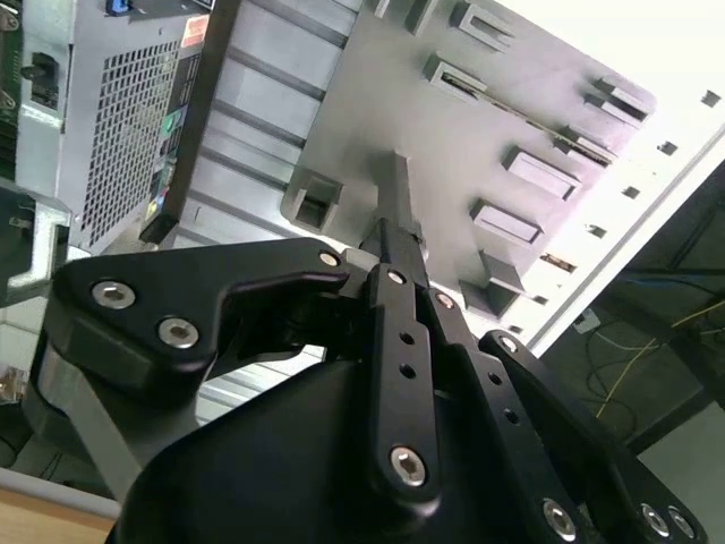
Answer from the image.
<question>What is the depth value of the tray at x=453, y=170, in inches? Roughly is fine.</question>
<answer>14 inches</answer>
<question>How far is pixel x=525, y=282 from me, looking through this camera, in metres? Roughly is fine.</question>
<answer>0.41 metres</answer>
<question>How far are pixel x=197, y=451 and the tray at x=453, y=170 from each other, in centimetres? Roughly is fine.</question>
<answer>32 centimetres</answer>
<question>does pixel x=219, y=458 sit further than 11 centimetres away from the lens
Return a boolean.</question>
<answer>false</answer>
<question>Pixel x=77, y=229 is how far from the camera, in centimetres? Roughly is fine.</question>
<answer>23 centimetres</answer>
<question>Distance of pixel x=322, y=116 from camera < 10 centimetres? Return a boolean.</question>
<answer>false</answer>
